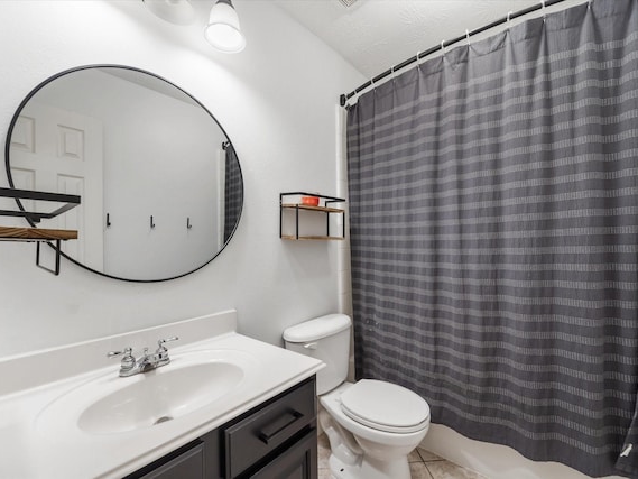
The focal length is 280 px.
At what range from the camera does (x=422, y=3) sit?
143 centimetres

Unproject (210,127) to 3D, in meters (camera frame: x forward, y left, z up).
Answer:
(1.19, 0.46, 0.47)

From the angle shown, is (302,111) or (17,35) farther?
(302,111)

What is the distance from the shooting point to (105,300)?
3.05 feet

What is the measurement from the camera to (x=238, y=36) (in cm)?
108

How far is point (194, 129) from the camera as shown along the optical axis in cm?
115

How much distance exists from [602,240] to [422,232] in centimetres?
69

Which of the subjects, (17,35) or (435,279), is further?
(435,279)

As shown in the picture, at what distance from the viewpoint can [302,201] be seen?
147 cm

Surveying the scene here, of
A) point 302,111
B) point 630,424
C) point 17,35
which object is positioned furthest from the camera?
point 302,111

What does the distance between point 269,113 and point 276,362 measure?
1.16 m

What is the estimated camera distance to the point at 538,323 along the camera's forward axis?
1.20 meters

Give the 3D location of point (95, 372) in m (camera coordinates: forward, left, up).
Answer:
(0.88, 0.70, -0.42)

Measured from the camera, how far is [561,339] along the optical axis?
1.16 metres

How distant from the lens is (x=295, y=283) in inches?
61.4

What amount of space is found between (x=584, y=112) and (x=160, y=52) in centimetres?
164

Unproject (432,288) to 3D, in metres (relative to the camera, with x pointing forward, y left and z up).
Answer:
(1.49, -0.59, -0.26)

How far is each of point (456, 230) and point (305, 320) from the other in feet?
3.05

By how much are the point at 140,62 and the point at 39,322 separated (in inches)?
36.3

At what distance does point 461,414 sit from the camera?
1395mm

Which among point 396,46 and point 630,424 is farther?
point 396,46

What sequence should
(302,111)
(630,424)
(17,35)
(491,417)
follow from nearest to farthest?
(17,35), (630,424), (491,417), (302,111)

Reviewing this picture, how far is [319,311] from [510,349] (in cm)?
96
